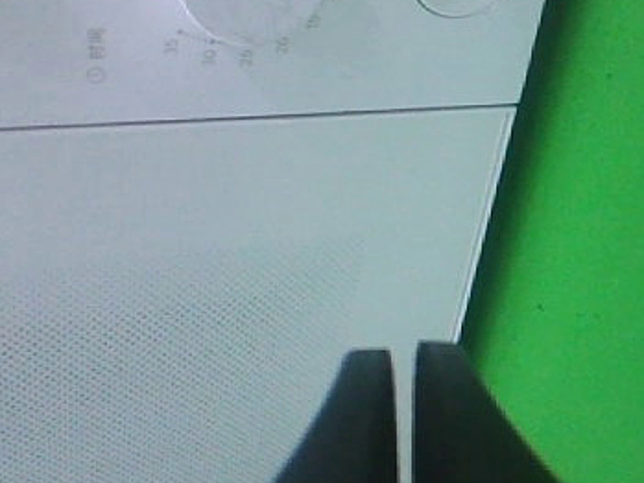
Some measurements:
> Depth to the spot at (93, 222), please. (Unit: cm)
24.7 centimetres
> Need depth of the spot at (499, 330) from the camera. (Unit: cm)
30.5 centimetres
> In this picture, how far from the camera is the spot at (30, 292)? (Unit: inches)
10.0 inches
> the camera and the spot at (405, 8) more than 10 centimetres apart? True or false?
true
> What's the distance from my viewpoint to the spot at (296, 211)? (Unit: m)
0.265 metres
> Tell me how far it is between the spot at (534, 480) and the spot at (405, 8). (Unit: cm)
17.1 centimetres
